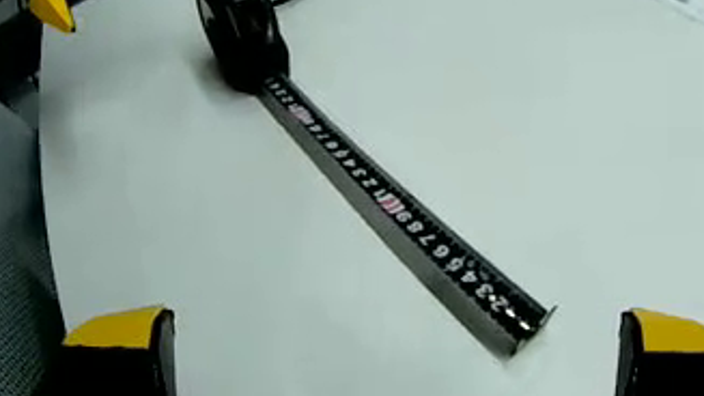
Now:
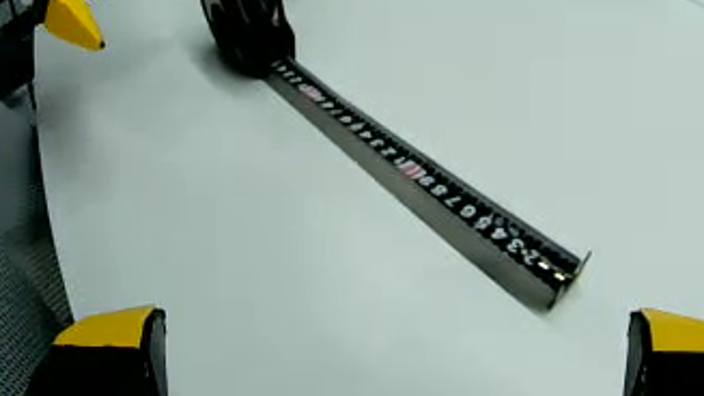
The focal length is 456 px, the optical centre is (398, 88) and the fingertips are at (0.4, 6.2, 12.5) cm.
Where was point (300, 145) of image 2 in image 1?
[287, 165]
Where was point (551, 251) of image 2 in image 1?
[519, 299]
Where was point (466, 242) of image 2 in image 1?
[436, 282]
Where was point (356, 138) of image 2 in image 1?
[339, 166]
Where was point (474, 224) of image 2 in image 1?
[445, 266]
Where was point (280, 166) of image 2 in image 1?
[266, 188]
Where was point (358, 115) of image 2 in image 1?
[344, 141]
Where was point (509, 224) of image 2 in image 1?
[480, 268]
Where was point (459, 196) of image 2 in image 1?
[434, 235]
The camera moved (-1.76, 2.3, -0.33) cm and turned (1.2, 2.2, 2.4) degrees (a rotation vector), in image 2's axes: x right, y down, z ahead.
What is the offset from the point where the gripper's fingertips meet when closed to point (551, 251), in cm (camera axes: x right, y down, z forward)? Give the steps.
Match in image 1: (519, 299)
Lens distortion: too large to triangulate
Depth ≈ 18.7 cm
Right of the camera ≈ 6.8 cm
Down from the camera ≈ 7.3 cm
From the fingertips = (right, down, depth) − fingertips = (6.8, 7.3, 18.7) − (0.4, 6.2, 12.5) = (6.4, 1.1, 6.2) cm
Between the fingers? no
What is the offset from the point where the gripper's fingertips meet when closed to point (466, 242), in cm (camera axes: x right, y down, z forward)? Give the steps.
Match in image 1: (436, 282)
Lens distortion: too large to triangulate
Depth ≈ 20.3 cm
Right of the camera ≈ 3.1 cm
Down from the camera ≈ 7.2 cm
From the fingertips = (right, down, depth) − fingertips = (3.1, 7.2, 20.3) − (0.4, 6.2, 12.5) = (2.7, 1.0, 7.8) cm
Between the fingers? no
